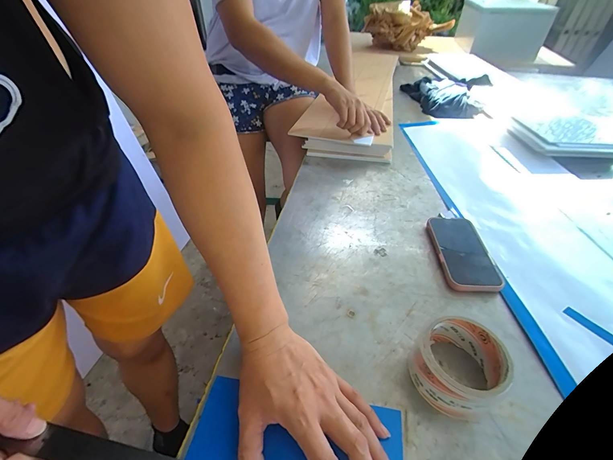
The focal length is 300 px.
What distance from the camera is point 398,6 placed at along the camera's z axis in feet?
4.499

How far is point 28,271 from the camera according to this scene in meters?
0.365

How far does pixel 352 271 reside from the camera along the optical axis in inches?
17.63

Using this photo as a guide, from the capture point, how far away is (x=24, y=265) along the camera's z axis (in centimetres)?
36.1

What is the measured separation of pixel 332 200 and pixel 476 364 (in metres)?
0.354

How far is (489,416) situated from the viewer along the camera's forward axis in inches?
12.04

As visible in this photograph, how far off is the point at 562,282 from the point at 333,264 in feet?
1.082

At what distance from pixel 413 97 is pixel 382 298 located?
845mm

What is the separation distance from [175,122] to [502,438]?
0.433m

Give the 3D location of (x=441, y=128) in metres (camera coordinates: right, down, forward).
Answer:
(0.381, -0.287, 0.835)

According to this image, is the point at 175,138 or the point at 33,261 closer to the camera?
the point at 175,138

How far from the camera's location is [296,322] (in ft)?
1.249

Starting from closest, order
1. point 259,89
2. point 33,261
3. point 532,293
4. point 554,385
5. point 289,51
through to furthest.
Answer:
point 554,385 → point 33,261 → point 532,293 → point 289,51 → point 259,89

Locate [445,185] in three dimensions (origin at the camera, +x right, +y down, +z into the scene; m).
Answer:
(0.294, -0.093, 0.626)

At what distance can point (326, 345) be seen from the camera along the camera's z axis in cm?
36.1

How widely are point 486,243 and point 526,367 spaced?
0.693 ft

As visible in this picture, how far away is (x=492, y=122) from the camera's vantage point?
0.854 metres

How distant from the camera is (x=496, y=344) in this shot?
1.032 ft

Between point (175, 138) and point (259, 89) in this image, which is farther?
point (259, 89)

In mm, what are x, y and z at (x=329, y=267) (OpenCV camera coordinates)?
(36, 59, 455)

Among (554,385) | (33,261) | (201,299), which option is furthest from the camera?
(201,299)

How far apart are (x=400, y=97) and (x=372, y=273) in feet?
2.895

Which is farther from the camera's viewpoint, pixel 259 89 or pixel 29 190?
pixel 259 89
